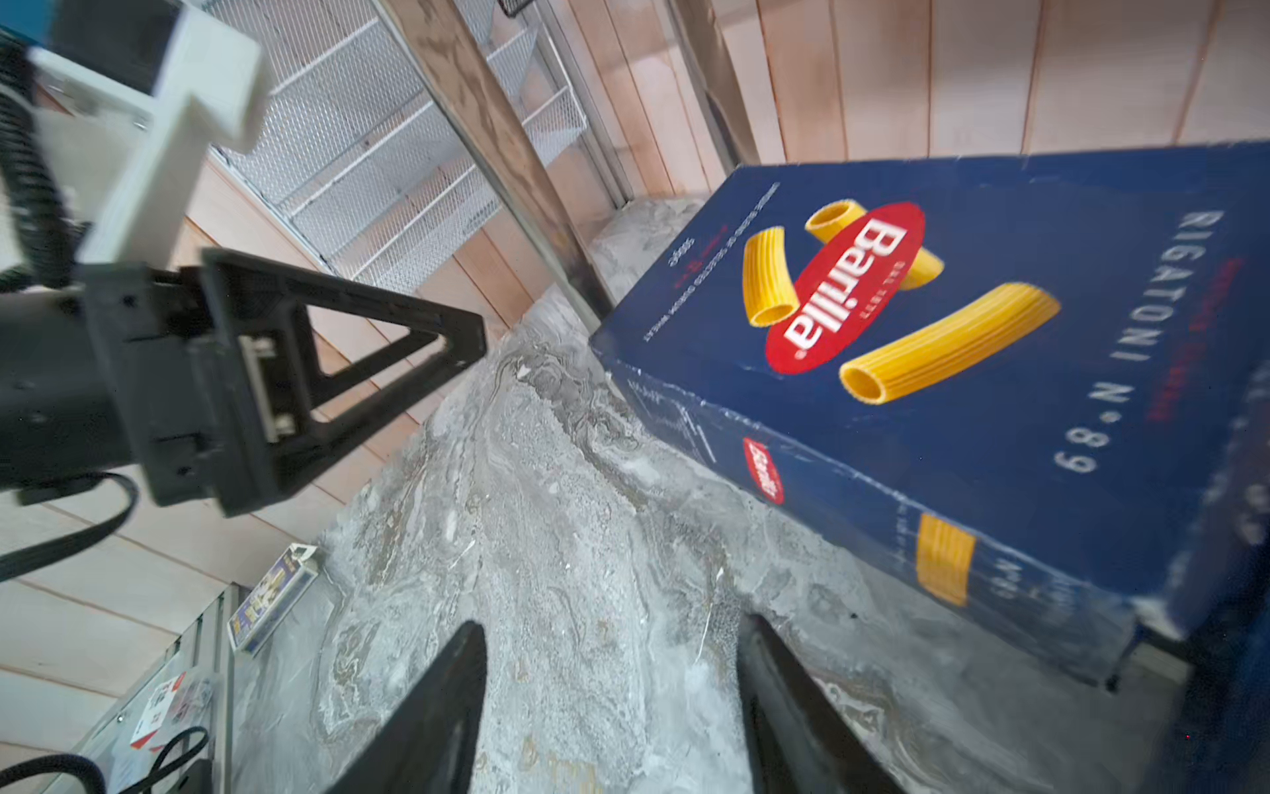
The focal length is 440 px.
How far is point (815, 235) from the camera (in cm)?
19.2
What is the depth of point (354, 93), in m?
0.49
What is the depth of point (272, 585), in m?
0.46
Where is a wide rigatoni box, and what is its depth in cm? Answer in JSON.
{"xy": [962, 343], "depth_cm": 13.5}
